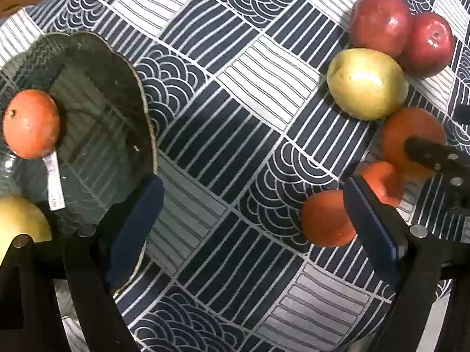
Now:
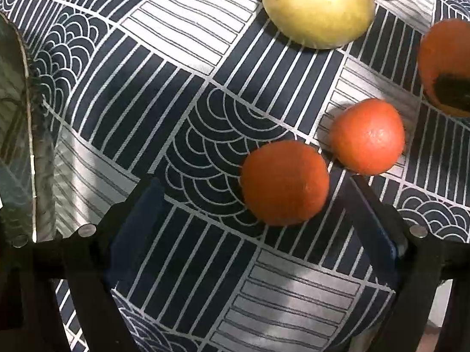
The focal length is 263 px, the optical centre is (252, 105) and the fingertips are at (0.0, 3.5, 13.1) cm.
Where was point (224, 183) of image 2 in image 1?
[286, 213]
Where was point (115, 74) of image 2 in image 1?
[212, 118]
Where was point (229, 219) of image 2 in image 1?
[287, 239]
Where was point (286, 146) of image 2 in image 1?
[332, 192]
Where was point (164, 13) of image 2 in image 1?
[250, 72]
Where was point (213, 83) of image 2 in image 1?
[286, 138]
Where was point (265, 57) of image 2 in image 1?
[323, 121]
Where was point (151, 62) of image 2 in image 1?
[240, 114]
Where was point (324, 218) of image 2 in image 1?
[351, 244]
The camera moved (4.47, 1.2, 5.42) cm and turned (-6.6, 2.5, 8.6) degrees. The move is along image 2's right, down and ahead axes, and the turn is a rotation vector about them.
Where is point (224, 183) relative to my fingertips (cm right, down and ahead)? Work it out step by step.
Match in image 1: (286, 213)
Lens distortion: too large to triangulate
Depth by eye ≈ 14.4 cm
Right of the camera ≈ -1.6 cm
Down from the camera ≈ 4.5 cm
From the fingertips = (right, down, depth) − fingertips = (-1.6, 4.5, 14.4) − (0.0, 3.5, 13.1) = (-1.6, 1.0, 1.3) cm
Between the fingers? maybe
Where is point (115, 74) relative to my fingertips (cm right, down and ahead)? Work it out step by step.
Match in image 1: (212, 118)
Lens distortion: too large to triangulate
Depth by eye ≈ 14.6 cm
Right of the camera ≈ -8.4 cm
Down from the camera ≈ -1.9 cm
From the fingertips = (right, down, depth) − fingertips = (-8.4, -1.9, 14.6) − (0.0, 3.5, 13.1) = (-8.4, -5.4, 1.5) cm
Between the fingers? no
